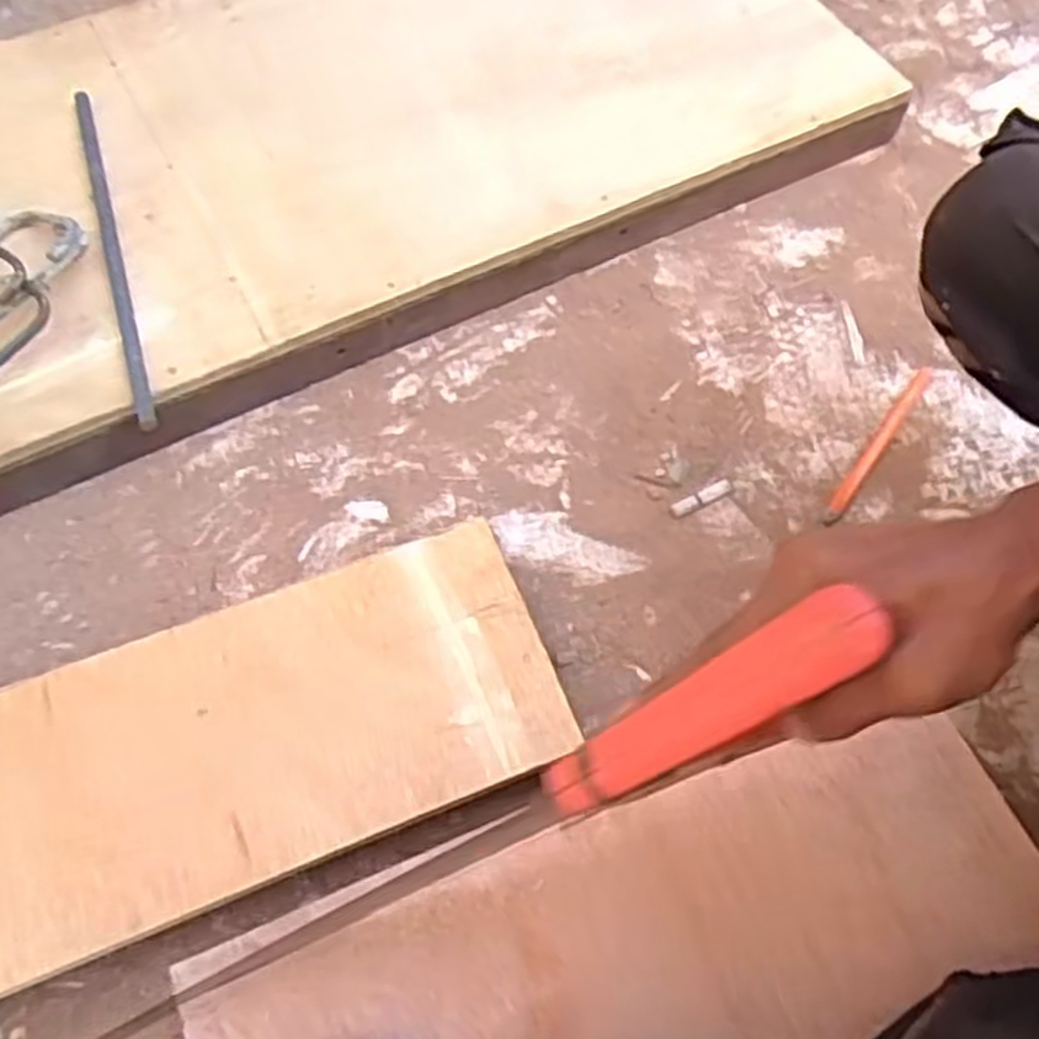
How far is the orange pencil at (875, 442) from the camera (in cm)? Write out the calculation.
Edge pixels: (928, 369), (825, 525)
True size parallel to the image plane ≈ 13.8 cm
Size in pixels = √((928 − 825)² + (525 − 369)²) = 187 px
Focal length ≈ 960 px
Depth = focal length × true size / size in pixels = 960 × 13.8 / 187 = 70.8 cm
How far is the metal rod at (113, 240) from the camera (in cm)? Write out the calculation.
Edge pixels: (81, 90), (149, 432)
True size parallel to the image plane ≈ 24.8 cm
Size in pixels = √((149 − 81)² + (432 − 90)²) = 349 px
Depth = focal length × true size / size in pixels = 960 × 24.8 / 349 = 68.2 cm
